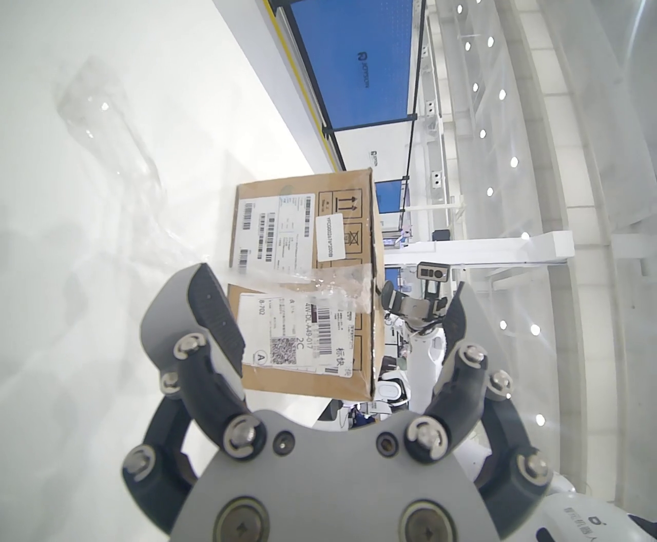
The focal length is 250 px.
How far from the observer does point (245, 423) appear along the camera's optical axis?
6.0 cm

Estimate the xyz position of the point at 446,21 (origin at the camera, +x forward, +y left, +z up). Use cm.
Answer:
(591.1, -289.9, 657.1)

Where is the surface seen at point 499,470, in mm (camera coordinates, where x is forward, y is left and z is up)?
(62, -44, -54)

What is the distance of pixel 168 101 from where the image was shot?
20.0cm

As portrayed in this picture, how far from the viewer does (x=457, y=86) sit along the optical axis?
601.0 cm

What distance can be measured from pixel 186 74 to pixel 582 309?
19.710ft

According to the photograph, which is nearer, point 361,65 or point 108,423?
point 108,423

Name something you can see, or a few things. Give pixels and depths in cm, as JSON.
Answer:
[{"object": "box", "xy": [308, 287], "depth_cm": 25.9}]

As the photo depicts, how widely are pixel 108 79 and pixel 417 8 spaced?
2563 millimetres

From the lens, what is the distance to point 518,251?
16.452 ft

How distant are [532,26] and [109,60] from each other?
7.632m

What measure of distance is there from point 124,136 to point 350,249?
204 mm

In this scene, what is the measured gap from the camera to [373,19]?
1.809 metres

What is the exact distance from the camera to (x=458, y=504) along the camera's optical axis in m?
0.048

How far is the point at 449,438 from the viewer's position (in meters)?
0.060

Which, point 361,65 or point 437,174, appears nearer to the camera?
point 361,65

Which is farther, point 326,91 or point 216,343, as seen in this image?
point 326,91

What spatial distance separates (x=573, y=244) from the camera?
13.688 ft
